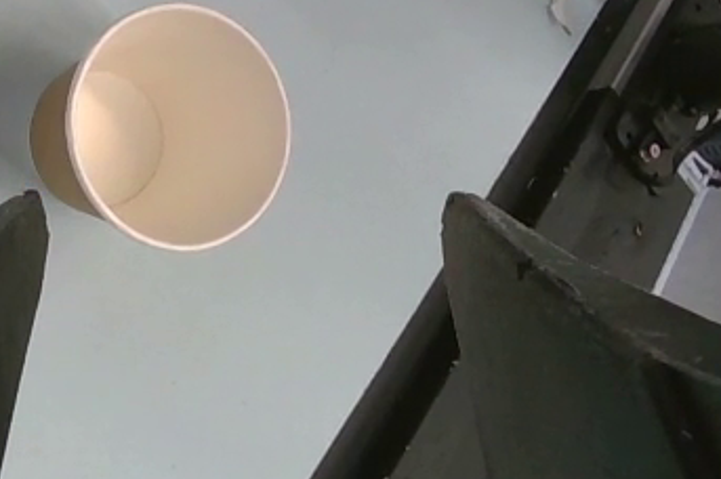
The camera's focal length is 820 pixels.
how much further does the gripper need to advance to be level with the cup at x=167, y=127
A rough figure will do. 159 mm
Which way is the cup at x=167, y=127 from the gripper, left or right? left
